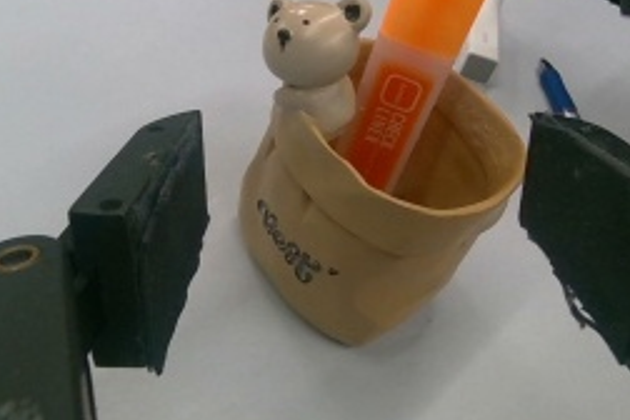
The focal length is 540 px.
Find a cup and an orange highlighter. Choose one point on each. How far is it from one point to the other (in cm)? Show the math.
Cup: at (331, 256), depth ≈ 16.1 cm
Orange highlighter: at (418, 56), depth ≈ 16.9 cm
Offset in the image plane ≈ 6.6 cm
Depth offset = 16.9 − 16.1 = 0.8 cm
Distance = √(offset in the image plane² + depth offset²) = √(6.6² + 0.8²) = 6.6 cm
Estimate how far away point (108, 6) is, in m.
0.308
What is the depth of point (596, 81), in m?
0.357
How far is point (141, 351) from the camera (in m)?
0.063
